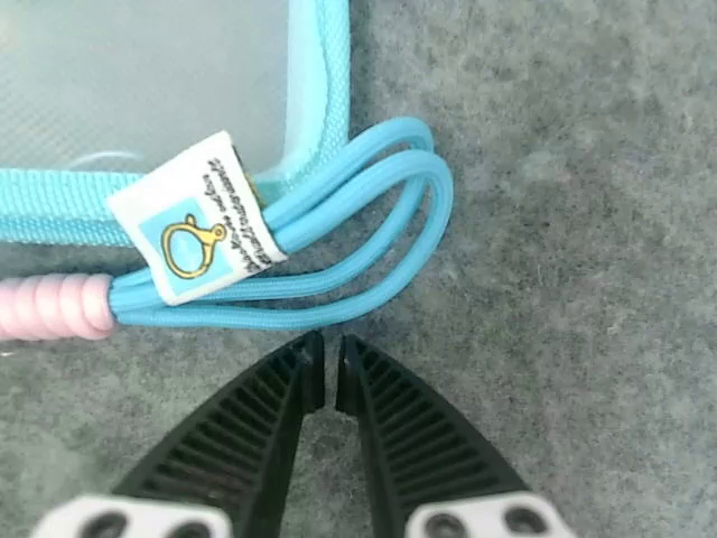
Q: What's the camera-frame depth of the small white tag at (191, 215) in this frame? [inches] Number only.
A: 4.1
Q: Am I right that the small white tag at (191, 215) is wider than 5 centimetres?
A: No
